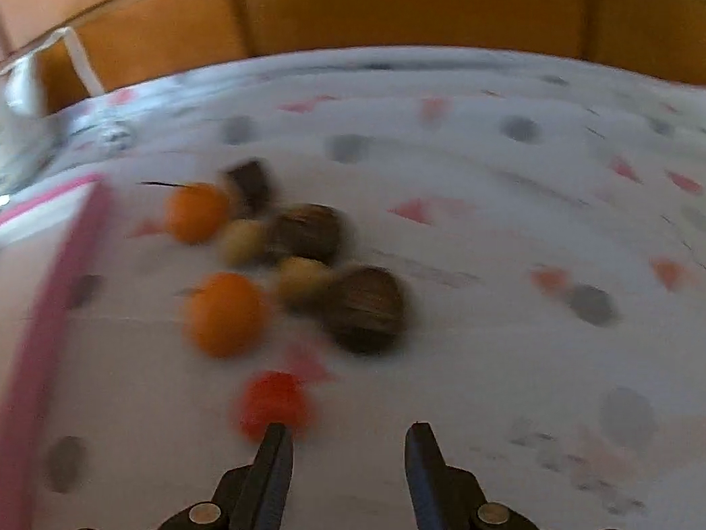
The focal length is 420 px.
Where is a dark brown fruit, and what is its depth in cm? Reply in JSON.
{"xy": [365, 316], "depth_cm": 17.6}
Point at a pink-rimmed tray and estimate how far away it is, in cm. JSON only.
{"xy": [6, 331], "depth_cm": 22.1}
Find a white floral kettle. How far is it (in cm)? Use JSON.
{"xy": [13, 140], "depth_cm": 33.8}
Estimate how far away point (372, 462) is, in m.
0.157
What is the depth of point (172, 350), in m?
0.200
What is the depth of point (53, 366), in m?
0.197
